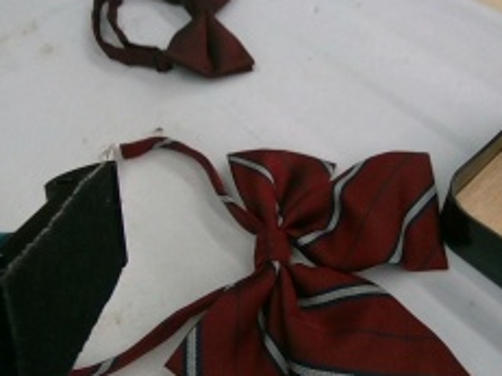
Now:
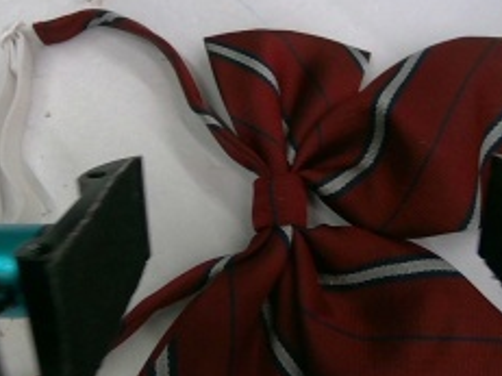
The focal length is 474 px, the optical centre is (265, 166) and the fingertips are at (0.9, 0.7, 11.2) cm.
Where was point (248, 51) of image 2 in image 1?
[256, 160]
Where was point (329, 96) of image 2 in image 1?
[306, 188]
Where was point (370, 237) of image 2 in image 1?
[330, 272]
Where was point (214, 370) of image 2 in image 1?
[224, 348]
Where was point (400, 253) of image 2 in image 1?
[350, 281]
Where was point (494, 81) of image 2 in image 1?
[412, 177]
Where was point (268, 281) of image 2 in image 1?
[262, 295]
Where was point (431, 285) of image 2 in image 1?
[370, 301]
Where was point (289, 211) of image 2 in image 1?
[277, 253]
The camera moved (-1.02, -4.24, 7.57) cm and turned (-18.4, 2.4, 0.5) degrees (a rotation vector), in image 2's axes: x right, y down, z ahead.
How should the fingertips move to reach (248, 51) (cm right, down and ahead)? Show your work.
In image 1: (256, 160)
Lens distortion: small
With the camera's turn undone = (256, 160) rotated by (18.4, -2.4, -0.5) degrees = (234, 2)
Disparity in y = 2 - 51 = -49 px
Pixels from centre = 2 - 166 = -164 px
Depth = (focal length * move down - pixels from centre * move ahead) / disparity = (474 * (-4.24) - (-164) * 7.57) / (-49) = (-2009.76 - (-1241.48)) / (-49) = -768.28 / (-49) = 15.7 cm
Right of the camera = (x - centre x) * depth / focal length = (248 - 265) * 15.7 / 474 = -0.6 cm
Down from the camera = (y - centre y) * depth / focal length = (51 - 166) * 15.7 / 474 = -3.8 cm
Offset = (right, down, depth) - fingertips = (-0.6, -3.8, 15.7) - (0.9, 0.7, 11.2) = (-1.5, -4.5, 4.5) cm
Between the fingers? no
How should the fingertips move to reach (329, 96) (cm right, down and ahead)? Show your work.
In image 1: (306, 188)
Lens distortion: small
With the camera's turn undone = (306, 188) rotated by (18.4, -2.4, -0.5) degrees = (287, 32)
Disparity in y = 32 - 96 = -64 px
Pixels from centre = 32 - 166 = -134 px
Depth = (focal length * move down - pixels from centre * move ahead) / disparity = (474 * (-4.24) - (-134) * 7.57) / (-64) = (-2009.76 - (-1014.38)) / (-64) = -995.38 / (-64) = 15.6 cm
Right of the camera = (x - centre x) * depth / focal length = (329 - 265) * 15.6 / 474 = 2.1 cm
Down from the camera = (y - centre y) * depth / focal length = (96 - 166) * 15.6 / 474 = -2.3 cm
Offset = (right, down, depth) - fingertips = (2.1, -2.3, 15.6) - (0.9, 0.7, 11.2) = (1.2, -3.0, 4.4) cm
Between the fingers? no
